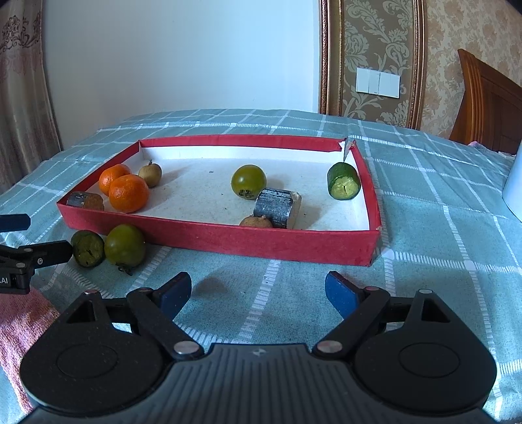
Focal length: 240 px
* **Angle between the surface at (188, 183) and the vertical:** 89°
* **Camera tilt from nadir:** 55°
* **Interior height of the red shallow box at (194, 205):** 3.2 cm
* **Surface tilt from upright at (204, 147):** 23°
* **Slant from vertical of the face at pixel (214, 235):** 6°
